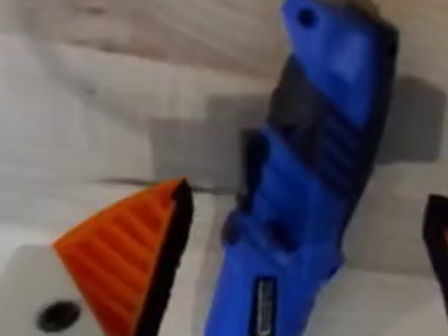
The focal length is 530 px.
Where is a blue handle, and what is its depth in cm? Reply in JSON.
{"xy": [296, 215], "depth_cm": 21.2}
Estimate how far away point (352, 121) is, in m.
0.20
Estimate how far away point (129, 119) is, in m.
0.23
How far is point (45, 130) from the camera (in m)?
0.23
